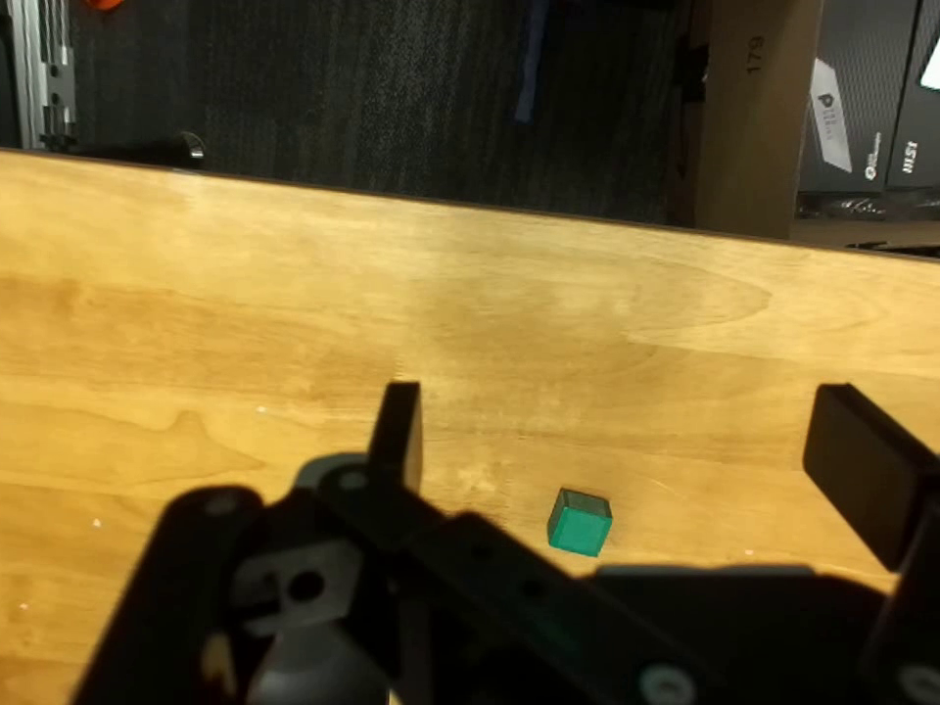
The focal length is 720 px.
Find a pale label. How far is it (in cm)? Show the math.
Pixel: (831, 118)
Edges: (820, 58), (836, 167)
Span in the image = sqrt((836 - 820)**2 + (167 - 58)**2) = 110 px
True span ~ 14.5 cm
Distance = focal length * true span / span in the image = 720 * 14.5 / 110 = 94.9 cm
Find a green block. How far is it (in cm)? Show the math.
Pixel: (581, 530)
Edges: (573, 552), (587, 492)
Span in the image = sqrt((587 - 573)**2 + (552 - 492)**2) = 62 px
True span ~ 4.1 cm
Distance = focal length * true span / span in the image = 720 * 4.1 / 62 = 47.6 cm
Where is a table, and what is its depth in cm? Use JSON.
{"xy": [153, 343], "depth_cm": 46.6}
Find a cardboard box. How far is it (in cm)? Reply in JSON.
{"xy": [740, 118], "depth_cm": 86.3}
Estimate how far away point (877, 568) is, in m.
0.509
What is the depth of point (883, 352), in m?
0.458
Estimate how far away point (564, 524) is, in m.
0.479
